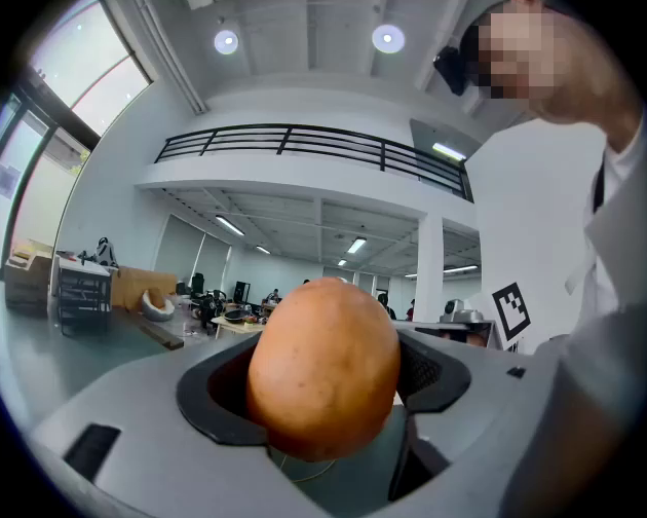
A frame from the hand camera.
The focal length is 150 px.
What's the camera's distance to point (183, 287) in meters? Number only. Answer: 3.76
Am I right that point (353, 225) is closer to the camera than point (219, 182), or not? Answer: no
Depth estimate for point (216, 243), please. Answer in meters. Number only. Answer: 5.22
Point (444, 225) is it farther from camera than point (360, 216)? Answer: no
